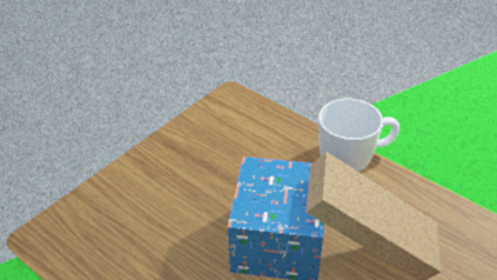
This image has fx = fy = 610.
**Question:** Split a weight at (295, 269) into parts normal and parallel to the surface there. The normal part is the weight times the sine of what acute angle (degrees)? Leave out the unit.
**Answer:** 0

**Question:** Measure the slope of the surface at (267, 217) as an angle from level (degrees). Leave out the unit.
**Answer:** 0

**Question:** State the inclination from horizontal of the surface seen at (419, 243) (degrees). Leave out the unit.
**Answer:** 35

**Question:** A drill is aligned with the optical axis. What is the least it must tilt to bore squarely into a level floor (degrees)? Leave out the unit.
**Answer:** 48

